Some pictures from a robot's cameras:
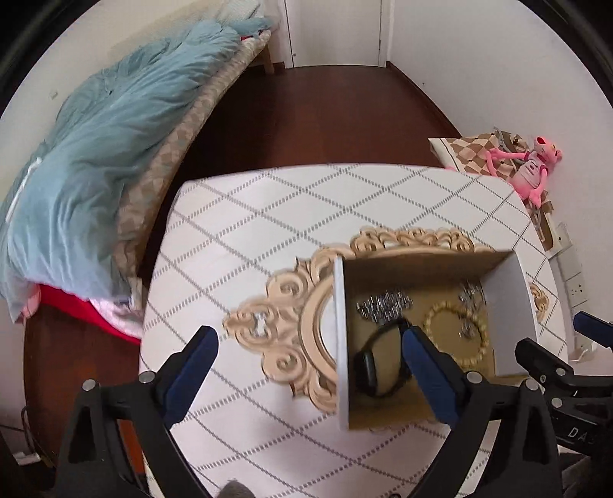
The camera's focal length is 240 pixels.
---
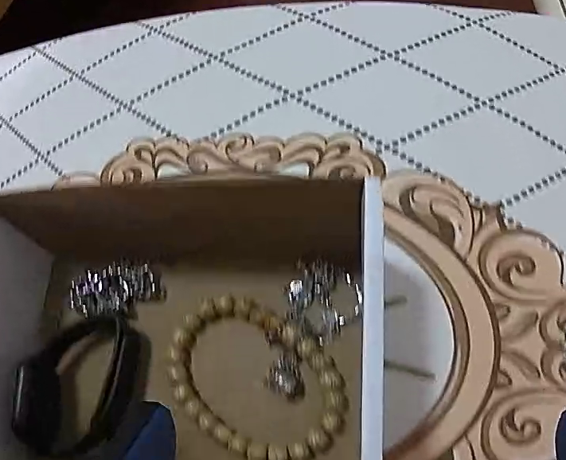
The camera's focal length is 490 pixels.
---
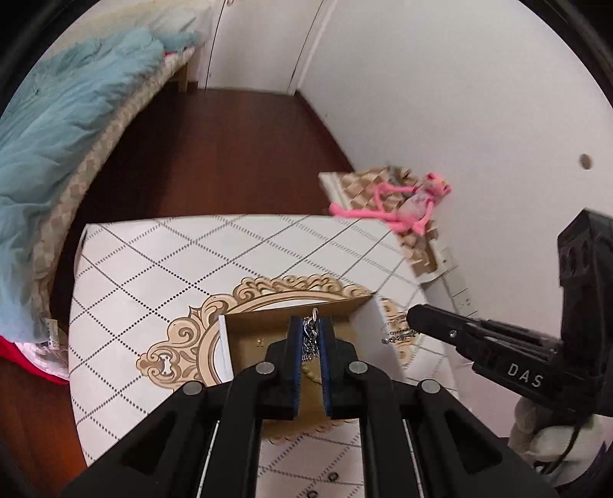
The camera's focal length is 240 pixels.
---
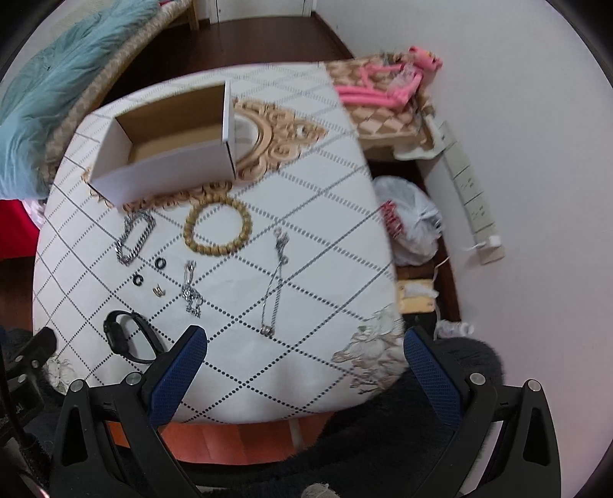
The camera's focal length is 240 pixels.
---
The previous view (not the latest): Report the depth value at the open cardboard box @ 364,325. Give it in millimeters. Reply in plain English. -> About 283 mm from the camera.
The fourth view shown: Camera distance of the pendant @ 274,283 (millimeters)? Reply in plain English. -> 234 mm from the camera.
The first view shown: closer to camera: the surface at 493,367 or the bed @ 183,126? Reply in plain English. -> The surface at 493,367.
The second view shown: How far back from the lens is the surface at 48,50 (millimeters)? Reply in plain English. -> Approximately 333 mm.
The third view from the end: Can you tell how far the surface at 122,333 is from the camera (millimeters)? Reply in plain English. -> I'd say 207 mm.
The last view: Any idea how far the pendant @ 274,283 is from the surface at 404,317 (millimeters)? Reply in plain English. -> Somewhere around 514 mm.
